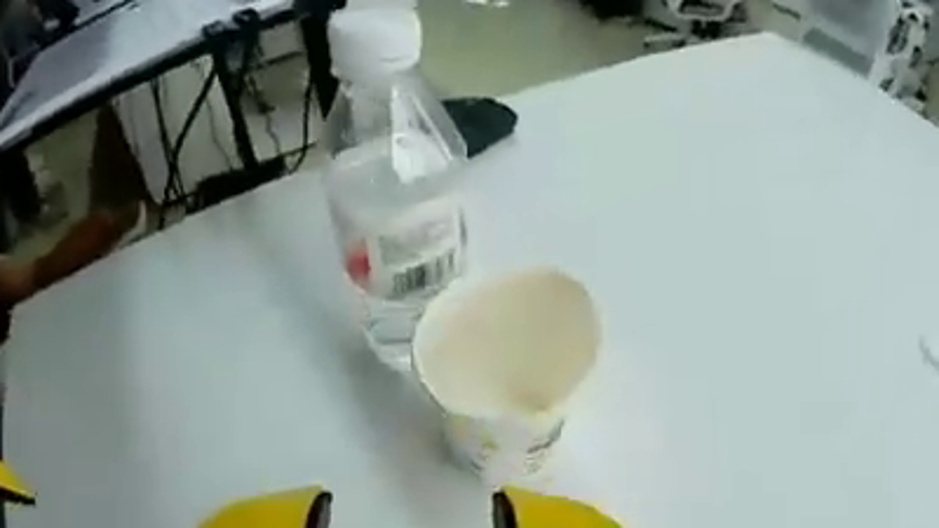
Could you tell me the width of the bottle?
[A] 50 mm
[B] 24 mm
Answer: [A]
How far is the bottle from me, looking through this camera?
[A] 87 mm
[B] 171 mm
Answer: [B]
